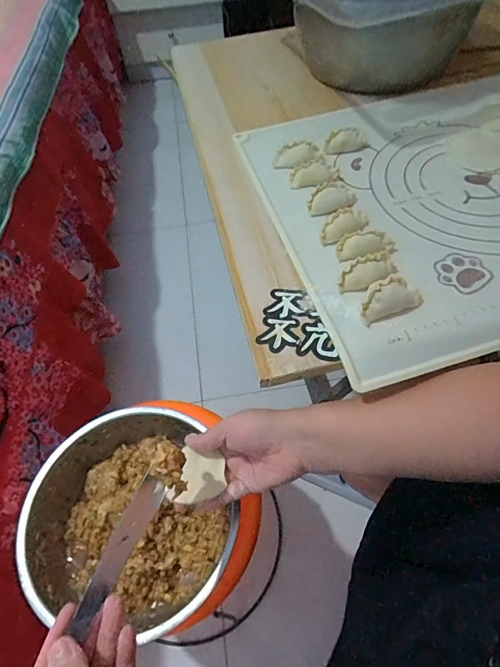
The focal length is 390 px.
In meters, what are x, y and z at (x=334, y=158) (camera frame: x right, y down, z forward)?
(0.107, -0.222, 0.501)

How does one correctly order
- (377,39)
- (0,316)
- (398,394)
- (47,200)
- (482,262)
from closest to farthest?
(398,394), (482,262), (377,39), (0,316), (47,200)

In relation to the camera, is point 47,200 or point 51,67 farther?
point 51,67

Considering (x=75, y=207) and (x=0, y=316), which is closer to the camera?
(x=0, y=316)

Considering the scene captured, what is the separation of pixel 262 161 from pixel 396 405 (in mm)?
349

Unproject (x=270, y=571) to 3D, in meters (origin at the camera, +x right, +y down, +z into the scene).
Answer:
(0.036, 0.425, 0.705)

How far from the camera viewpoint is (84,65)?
1.163 metres

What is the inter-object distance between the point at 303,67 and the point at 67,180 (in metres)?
0.555

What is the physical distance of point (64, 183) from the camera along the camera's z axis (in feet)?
2.807

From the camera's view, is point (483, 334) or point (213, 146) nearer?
point (483, 334)

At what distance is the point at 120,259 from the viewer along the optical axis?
108.2 cm

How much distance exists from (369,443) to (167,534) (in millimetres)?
271

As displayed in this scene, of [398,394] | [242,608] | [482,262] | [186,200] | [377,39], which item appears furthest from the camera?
[186,200]

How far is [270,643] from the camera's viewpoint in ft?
2.170

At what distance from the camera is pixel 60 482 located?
1.573 ft

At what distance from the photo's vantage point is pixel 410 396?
333 mm

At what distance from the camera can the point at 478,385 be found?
322 mm

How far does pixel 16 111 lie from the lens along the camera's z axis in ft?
2.421

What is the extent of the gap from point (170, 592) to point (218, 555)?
6.5 cm

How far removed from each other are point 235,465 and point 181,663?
0.484 metres

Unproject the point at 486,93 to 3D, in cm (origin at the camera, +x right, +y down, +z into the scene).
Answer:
(33.6, -34.2, 56.2)

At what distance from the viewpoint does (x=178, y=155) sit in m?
1.391

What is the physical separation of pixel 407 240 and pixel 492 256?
0.269 feet
